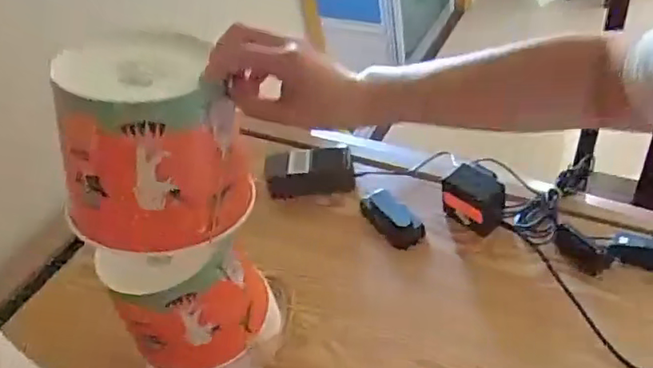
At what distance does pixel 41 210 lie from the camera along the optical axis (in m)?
0.887

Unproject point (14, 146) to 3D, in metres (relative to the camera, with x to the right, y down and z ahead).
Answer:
(-0.412, -0.048, 0.836)

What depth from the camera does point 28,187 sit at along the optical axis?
866mm

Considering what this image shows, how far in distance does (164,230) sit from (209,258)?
0.097 metres

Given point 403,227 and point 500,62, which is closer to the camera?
point 500,62

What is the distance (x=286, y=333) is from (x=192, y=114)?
346mm

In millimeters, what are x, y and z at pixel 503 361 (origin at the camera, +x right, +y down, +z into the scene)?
(205, 205, 647)

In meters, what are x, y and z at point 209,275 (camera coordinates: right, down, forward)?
(-0.113, 0.090, 0.582)

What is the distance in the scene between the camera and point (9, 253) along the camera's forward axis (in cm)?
88.7

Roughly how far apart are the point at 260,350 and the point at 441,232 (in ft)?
0.960

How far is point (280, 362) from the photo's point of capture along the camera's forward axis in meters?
0.683

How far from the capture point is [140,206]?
1.566ft

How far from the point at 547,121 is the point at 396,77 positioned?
5.26 inches

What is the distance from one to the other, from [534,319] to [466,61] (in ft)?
1.190

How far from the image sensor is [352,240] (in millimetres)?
821

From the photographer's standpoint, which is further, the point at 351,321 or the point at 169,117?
the point at 351,321

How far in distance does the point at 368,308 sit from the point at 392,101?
33.1cm

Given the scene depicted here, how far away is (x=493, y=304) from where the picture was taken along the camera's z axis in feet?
2.329

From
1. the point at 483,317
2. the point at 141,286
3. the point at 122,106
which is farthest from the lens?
the point at 483,317

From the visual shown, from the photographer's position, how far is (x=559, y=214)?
77.1 cm

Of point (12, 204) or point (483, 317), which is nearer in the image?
point (483, 317)

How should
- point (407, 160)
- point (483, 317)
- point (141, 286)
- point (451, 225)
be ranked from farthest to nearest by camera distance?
point (407, 160) → point (451, 225) → point (483, 317) → point (141, 286)

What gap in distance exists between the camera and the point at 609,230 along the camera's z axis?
739 mm
